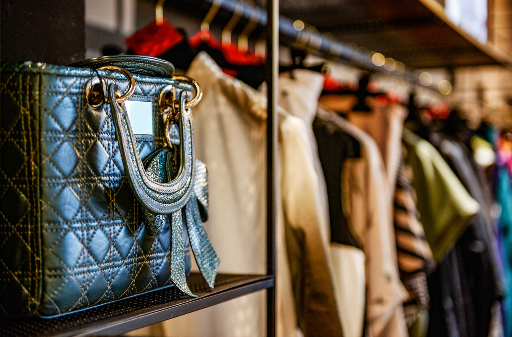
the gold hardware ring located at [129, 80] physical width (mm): 30
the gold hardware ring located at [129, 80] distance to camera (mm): 630
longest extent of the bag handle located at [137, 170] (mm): 122
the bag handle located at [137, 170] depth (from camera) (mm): 622
